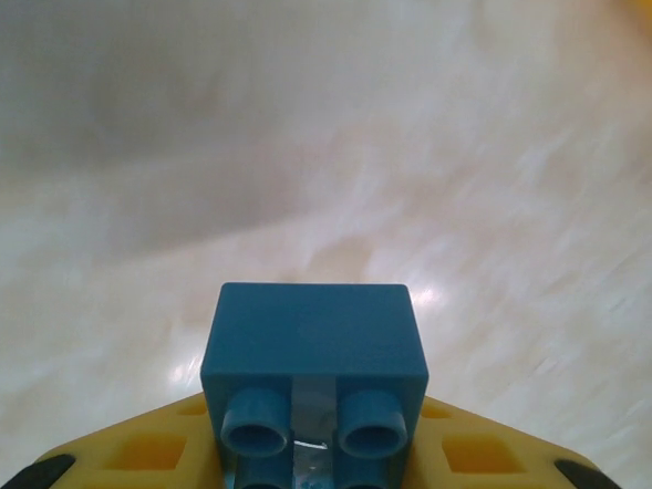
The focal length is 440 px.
Query: Estimate, in the real 3D scene, the distance from pixel (458, 264) to pixel (321, 246). Give it in m.
Result: Around 0.06 m
Query: Pixel (644, 470) vs the blue lego at (312, 343): is the first one nearer the camera? Yes or no?
Result: No
Query: How far does the camera sit from pixel (204, 238) (m)?
Result: Around 0.15 m
Query: Relative to the camera, is pixel (446, 181) nearer than pixel (186, 228)? Yes or no?
Result: No
Query: distance from camera to pixel (321, 246) (m)?
Result: Around 0.16 m
Query: how far apart the blue lego at (312, 343) and pixel (186, 228)
Give it in m.
Result: Around 0.10 m
